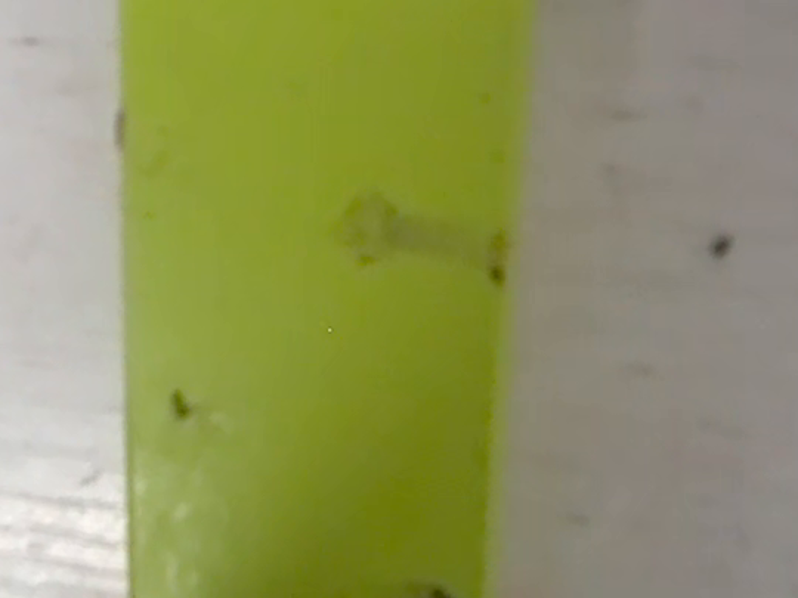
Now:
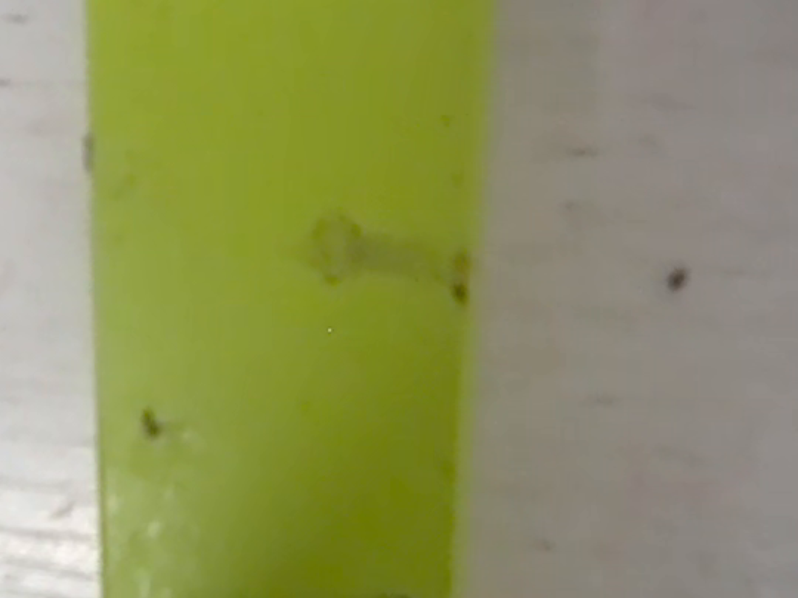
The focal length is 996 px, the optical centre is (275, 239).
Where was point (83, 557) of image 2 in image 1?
[109, 526]
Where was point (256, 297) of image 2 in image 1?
[291, 256]
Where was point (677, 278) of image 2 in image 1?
[720, 245]
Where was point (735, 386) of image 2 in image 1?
[778, 357]
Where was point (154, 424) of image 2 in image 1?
[183, 405]
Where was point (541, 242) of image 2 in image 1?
[580, 208]
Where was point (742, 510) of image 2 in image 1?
[783, 484]
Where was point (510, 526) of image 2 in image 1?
[544, 498]
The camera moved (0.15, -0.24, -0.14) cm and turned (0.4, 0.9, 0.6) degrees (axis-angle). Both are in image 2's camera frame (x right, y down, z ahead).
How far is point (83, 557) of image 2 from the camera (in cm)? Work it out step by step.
Same point in image 1: (109, 526)
Lens distortion: small, but non-square pixels can throw off triangulation
Depth by eye ≈ 10.0 cm
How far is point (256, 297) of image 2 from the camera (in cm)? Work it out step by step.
Same point in image 1: (291, 256)
Lens distortion: small
Corrected for the turn = (291, 256) rotated by (-0.4, -0.9, -0.6) degrees = (276, 263)
Parallax in y = 263 - 297 = -34 px
Pixels from centre = 263 - 239 = 24 px
Depth = (focal length · move down - pixels from centre · move ahead) / parallax = (996 · (-0.24) - 24 · (-0.14)) / (-34) = (-239.04 - (-3.36)) / (-34) = -235.68 / (-34) = 6.9 cm
